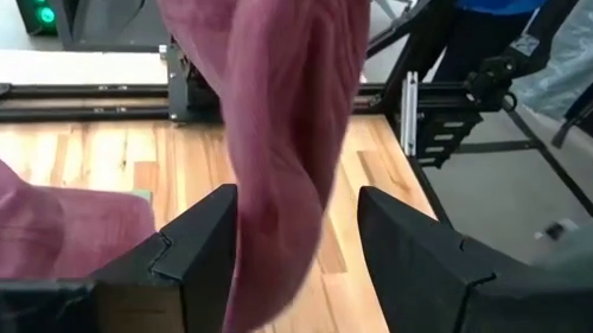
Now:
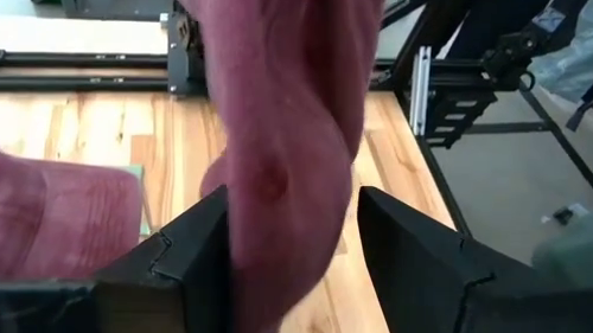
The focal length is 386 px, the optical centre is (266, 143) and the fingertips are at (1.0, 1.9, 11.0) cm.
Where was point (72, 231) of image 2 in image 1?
[91, 253]
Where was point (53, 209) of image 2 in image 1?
[72, 232]
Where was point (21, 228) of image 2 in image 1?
[43, 251]
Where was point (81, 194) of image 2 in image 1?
[96, 218]
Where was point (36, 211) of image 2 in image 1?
[56, 235]
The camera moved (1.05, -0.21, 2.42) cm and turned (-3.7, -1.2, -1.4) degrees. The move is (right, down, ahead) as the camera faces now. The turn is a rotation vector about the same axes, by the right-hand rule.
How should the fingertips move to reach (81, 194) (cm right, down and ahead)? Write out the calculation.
Match in image 1: (96, 218)
Lens distortion: small
Without the rotation = (96, 218) rotated by (3.7, 1.2, 1.4) degrees = (106, 188)
Parallax in x = 106 - 81 = 25 px
Pixels from centre = 106 - 266 = -160 px
Depth = (focal length × move right - pixels from centre × move ahead) / parallax = (386 × 1.05 - (-160) × 2.42) / 25 = (405.3 - (-387.2)) / 25 = 792.5 / 25 = 31.7 cm
Right of the camera ≈ -15.4 cm
Down from the camera ≈ 4.3 cm
Offset = (right, down, depth) - fingertips = (-15.4, 4.3, 31.7) - (1.0, 1.9, 11.0) = (-16.4, 2.4, 20.7) cm
Between the fingers? no
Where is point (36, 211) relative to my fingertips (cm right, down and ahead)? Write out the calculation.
Match in image 1: (56, 235)
Lens distortion: small
Without the rotation = (56, 235) rotated by (3.7, 1.2, 1.4) degrees = (67, 203)
Parallax in x = 67 - 36 = 31 px
Pixels from centre = 67 - 266 = -199 px
Depth = (focal length × move right - pixels from centre × move ahead) / parallax = (386 × 1.05 - (-199) × 2.42) / 31 = (405.3 - (-481.58)) / 31 = 886.88 / 31 = 28.6 cm
Right of the camera ≈ -17.3 cm
Down from the camera ≈ 5.1 cm
Offset = (right, down, depth) - fingertips = (-17.3, 5.1, 28.6) - (1.0, 1.9, 11.0) = (-18.3, 3.2, 17.6) cm
Between the fingers? no
